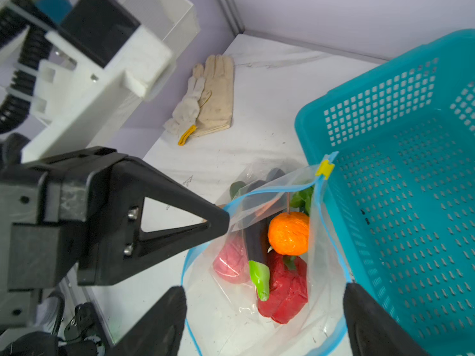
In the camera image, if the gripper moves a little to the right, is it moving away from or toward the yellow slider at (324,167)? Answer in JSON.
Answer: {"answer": "toward"}
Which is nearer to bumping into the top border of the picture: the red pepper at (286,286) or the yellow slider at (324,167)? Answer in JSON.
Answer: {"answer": "the yellow slider"}
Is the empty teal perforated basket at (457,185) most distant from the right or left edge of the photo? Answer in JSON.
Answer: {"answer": "left"}
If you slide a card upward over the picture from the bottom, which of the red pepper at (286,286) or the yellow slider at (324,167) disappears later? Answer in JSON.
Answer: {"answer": "the yellow slider"}
